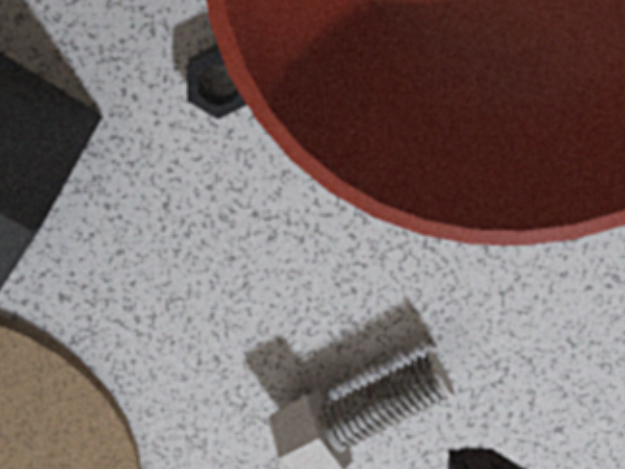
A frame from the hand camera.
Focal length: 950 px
Estimate how far from the lens point [374, 418] is.
Roughly 21.7 cm.
Measure the nut at pixel [202, 93] to the bolt at pixel [349, 419], straight line.
Roughly 8.2 cm.
Does point [612, 2] sit beyond the 10 cm mark from the camera?
Yes.
i need the depth for point [345, 360]
Roughly 22.8 cm.
From this vantage point, how far off is the bolt at pixel [349, 419]?
Roughly 21.9 cm.
For this image, determine the depth of the nut at pixel [202, 93].
Roughly 19.3 cm.
quick check: point [47, 72] or point [2, 379] closer to cam?
Point [47, 72].
Need depth of point [558, 212] from the camera.
Roughly 17.1 cm.
